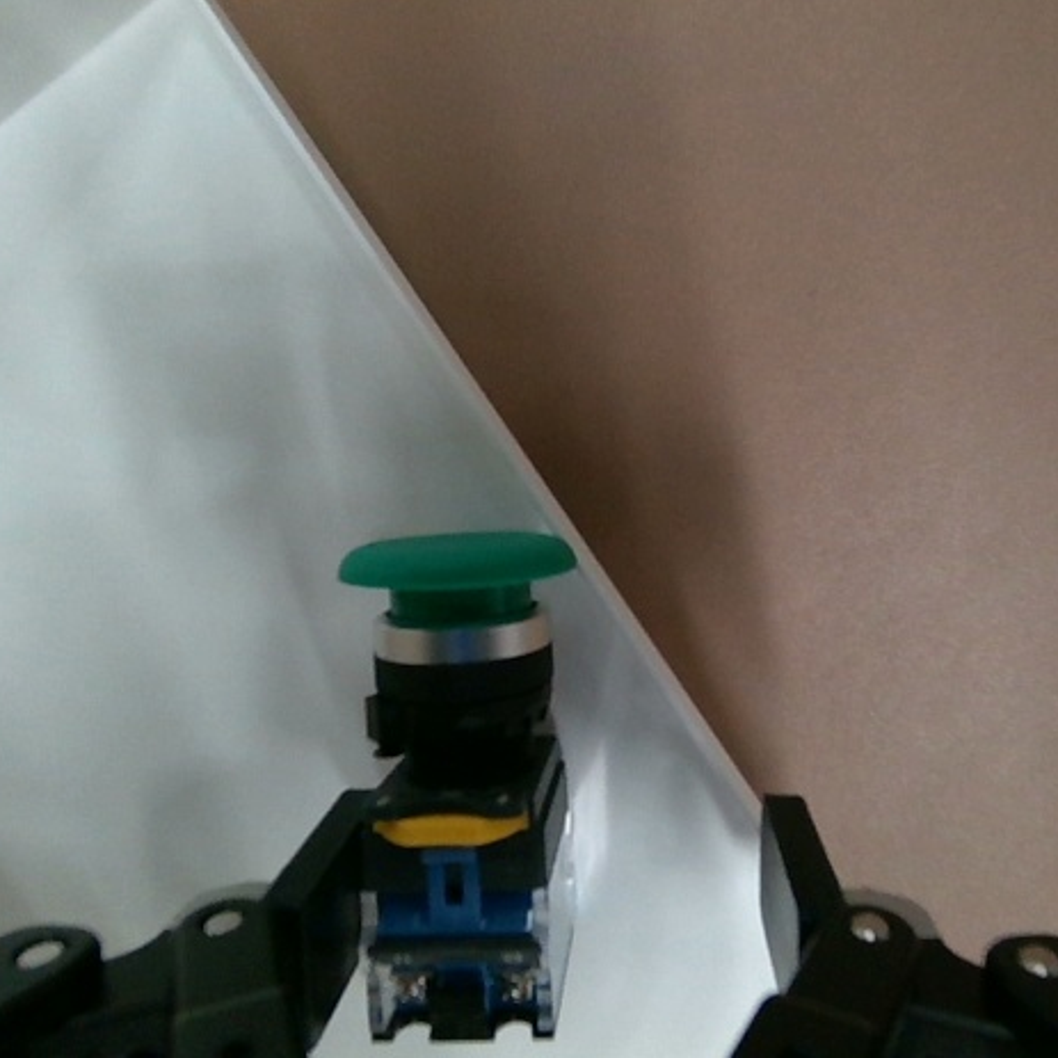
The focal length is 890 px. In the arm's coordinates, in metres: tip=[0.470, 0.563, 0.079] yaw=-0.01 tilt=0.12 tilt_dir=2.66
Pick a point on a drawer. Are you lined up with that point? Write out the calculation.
Drawer: at (129, 490)
Where the gripper would land: (580, 835)
Error right in the image ≈ -0.092 m
Error up in the image ≈ 0.065 m
Image right, in the arm's axes = (cos(yaw), sin(yaw)) = (cos(-0.01), sin(-0.01)) = (1.000, -0.010)
Image up, in the arm's axes = (-sin(yaw), cos(yaw)) = (0.010, 1.000)
Move = error right × image right + error up × image up = -0.092 × (1.000, -0.010) + 0.065 × (0.010, 1.000) = (-0.091, 0.066) m
Target = tip + move = (0.470, 0.563) + (-0.091, 0.066) = (0.379, 0.629) m
Distance to move = √((-0.091)² + 0.066²) = 0.112 m
Lined up (within 0.02 m)? 0.112 ≥ 0.02, so no
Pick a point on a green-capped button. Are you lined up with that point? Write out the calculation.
Green-capped button: at (455, 762)
Where the gripper would land: (580, 835)
Error right in the image ≈ -0.016 m
Error up in the image ≈ 0.022 m
Image right, in the arm's axes = (cos(yaw), sin(yaw)) = (cos(-0.01), sin(-0.01)) = (1.000, -0.010)
Image up, in the arm's axes = (-sin(yaw), cos(yaw)) = (0.010, 1.000)
Move = error right × image right + error up × image up = -0.016 × (1.000, -0.010) + 0.022 × (0.010, 1.000) = (-0.016, 0.022) m
Target = tip + move = (0.470, 0.563) + (-0.016, 0.022) = (0.454, 0.585) m
Distance to move = √((-0.016)² + 0.022²) = 0.027 m
Lined up (within 0.02 m)? 0.027 ≥ 0.02, so no
